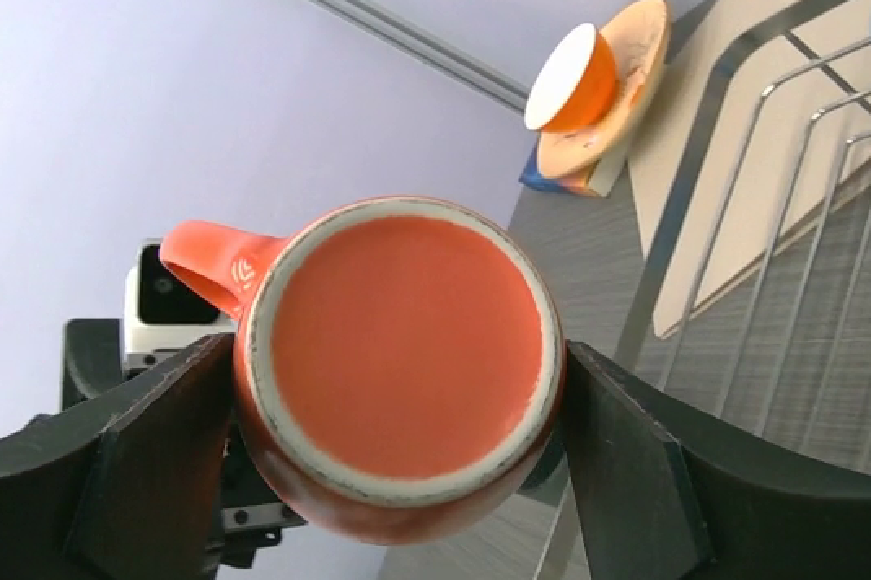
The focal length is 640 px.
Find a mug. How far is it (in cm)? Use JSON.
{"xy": [398, 347], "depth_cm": 11.2}
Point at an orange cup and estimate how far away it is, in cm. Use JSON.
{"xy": [575, 87], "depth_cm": 60.1}
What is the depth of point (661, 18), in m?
0.588
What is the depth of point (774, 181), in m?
0.416
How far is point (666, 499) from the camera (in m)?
0.084
